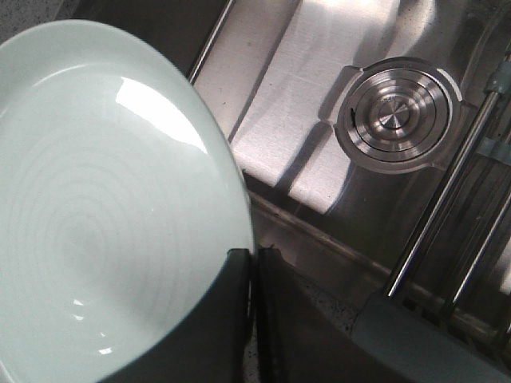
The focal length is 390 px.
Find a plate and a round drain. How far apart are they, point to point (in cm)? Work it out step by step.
Plate: at (124, 213), depth ≈ 17.0 cm
Round drain: at (396, 111), depth ≈ 45.7 cm
Difference across the image ≈ 23.8 cm
Depth difference = 45.7 − 17.0 = 28.7 cm
Total distance = √(difference across the image² + depth difference²) = √(23.8² + 28.7²) = 37.3 cm
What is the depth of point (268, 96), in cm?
52.3
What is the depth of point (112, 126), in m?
0.172
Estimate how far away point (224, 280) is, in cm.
9.5
